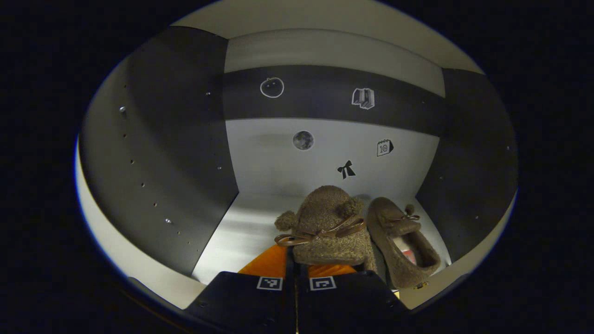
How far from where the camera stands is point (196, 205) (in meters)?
0.197

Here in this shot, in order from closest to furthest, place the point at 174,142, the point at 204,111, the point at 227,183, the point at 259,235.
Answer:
1. the point at 174,142
2. the point at 204,111
3. the point at 259,235
4. the point at 227,183

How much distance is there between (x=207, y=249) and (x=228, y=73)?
0.383 m

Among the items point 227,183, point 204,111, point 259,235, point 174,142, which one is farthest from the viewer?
point 227,183

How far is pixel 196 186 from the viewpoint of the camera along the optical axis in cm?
20.0

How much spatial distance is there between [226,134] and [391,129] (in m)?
0.352

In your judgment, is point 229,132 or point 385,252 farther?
point 229,132

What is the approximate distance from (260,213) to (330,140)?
22.9 cm

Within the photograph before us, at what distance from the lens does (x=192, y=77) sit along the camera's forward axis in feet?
0.448

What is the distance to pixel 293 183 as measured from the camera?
346 millimetres

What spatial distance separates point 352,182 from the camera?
1.092ft

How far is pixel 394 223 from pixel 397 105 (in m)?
0.255

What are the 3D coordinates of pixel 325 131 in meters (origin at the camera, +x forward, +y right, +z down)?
(0.276, 0.056, -0.081)

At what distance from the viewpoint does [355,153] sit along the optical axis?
295 millimetres

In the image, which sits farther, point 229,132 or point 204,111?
point 229,132

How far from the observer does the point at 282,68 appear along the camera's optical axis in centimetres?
21.2

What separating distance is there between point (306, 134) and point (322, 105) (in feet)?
0.230

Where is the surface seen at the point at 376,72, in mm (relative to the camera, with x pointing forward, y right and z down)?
(196, 154, -211)

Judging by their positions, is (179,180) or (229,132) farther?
(229,132)

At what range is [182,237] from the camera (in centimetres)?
14.6

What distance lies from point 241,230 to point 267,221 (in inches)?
2.33

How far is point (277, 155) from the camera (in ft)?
1.017

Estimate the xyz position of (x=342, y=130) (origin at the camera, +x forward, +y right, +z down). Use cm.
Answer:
(27.1, 9.0, -8.4)
